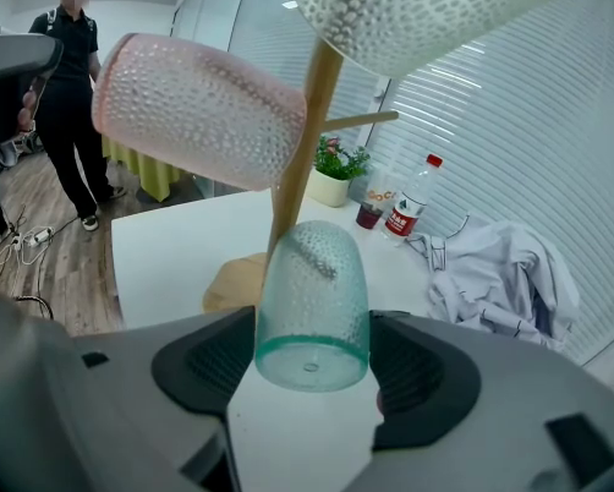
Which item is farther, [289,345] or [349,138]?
[349,138]

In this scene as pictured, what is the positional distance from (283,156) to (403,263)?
0.38 meters

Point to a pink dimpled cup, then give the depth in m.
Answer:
(201,111), 0.060 m

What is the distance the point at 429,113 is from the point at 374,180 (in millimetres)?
241

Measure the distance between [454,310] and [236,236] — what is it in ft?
1.28

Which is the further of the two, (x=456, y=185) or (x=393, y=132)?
(x=393, y=132)

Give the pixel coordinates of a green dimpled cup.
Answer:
(312, 302)

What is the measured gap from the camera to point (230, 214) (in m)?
0.35

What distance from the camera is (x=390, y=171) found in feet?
1.16

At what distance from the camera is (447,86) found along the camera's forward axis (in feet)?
0.90

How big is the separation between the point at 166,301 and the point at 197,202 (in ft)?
0.76

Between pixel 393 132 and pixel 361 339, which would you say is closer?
pixel 361 339

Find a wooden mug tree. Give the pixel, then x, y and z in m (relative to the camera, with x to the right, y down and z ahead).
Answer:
(300, 173), at (-0.005, -0.050, 0.120)

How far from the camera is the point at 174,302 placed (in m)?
0.20

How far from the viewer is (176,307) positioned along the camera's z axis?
0.641ft

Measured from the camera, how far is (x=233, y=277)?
0.24m

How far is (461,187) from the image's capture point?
0.36 meters

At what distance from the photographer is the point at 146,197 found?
1334 mm

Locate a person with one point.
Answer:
(71, 94)

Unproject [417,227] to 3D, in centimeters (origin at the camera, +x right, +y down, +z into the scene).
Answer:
(31.3, -4.7, 47.3)

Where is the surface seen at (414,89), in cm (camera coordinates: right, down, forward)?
(27.7, -38.9, 32.8)
